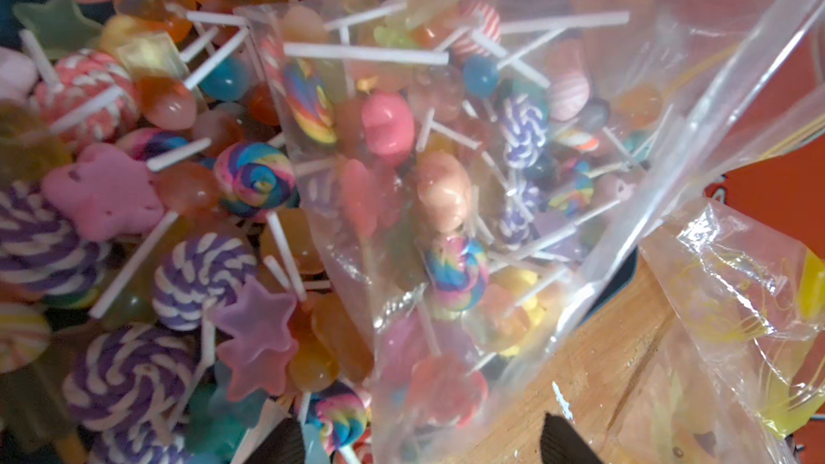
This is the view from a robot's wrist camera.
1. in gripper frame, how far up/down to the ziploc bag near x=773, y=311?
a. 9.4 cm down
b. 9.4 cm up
a
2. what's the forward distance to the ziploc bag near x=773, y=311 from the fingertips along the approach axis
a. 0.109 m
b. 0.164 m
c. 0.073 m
b
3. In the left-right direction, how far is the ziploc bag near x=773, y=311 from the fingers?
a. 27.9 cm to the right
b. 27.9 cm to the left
a
